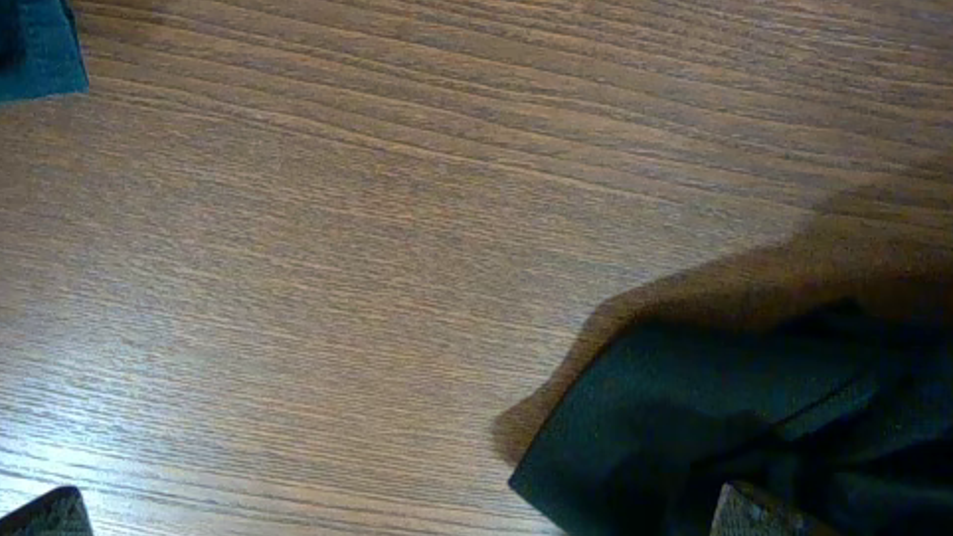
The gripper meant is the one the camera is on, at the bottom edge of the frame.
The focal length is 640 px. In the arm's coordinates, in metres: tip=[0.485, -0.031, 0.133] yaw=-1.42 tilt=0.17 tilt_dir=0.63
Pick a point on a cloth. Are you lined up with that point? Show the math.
Cloth: pixel (861, 412)
Where the gripper would land: (437, 268)
Error right in the image ≈ 0.135 m
Error up in the image ≈ -0.033 m
Image right, in the arm's axes = (cos(yaw), sin(yaw)) = (cos(-1.42), sin(-1.42)) = (0.150, -0.989)
Image up, in the arm's axes = (-sin(yaw), cos(yaw)) = (0.989, 0.150)
Move = error right × image right + error up × image up = 0.135 × (0.150, -0.989) + (-0.033) × (0.989, 0.150) = (-0.012, -0.138) m
Goal = tip + move = (0.485, -0.031) + (-0.012, -0.138) = (0.473, -0.169) m
Distance to move = √((-0.012)² + (-0.138)²) = 0.139 m
Lined up (within 0.02 m)? 0.139 ≥ 0.02, so no
